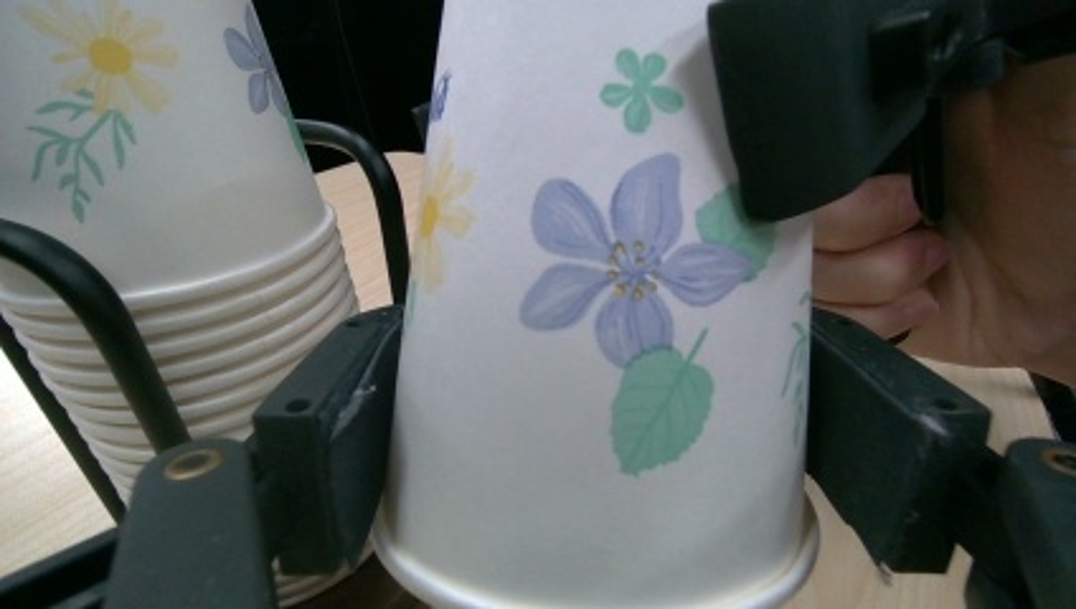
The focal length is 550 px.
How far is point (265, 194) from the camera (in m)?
0.117
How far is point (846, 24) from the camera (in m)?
0.055
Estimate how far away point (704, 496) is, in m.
0.061
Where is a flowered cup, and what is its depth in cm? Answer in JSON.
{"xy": [595, 473], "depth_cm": 6.0}
